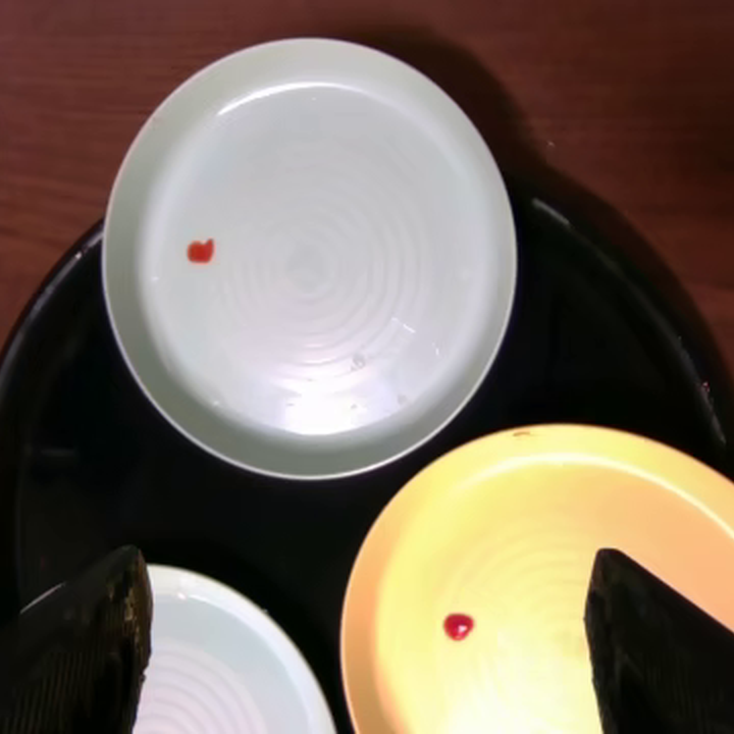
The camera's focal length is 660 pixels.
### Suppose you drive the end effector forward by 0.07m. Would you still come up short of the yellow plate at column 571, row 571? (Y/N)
Y

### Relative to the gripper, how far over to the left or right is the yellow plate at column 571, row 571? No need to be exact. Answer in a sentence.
The horizontal offset in the image from the tool tip to the yellow plate at column 571, row 571 is 0.09m to the right.

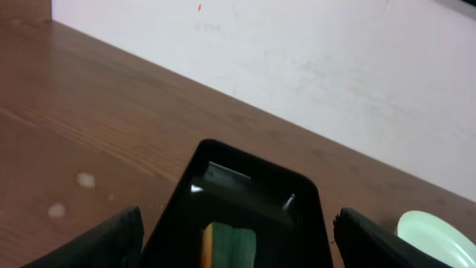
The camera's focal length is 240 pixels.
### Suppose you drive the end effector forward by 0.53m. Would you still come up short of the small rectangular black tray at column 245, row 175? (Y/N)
N

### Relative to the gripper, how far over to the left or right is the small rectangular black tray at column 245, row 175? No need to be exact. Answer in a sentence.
The horizontal offset in the image from the tool tip to the small rectangular black tray at column 245, row 175 is 0.01m to the right.

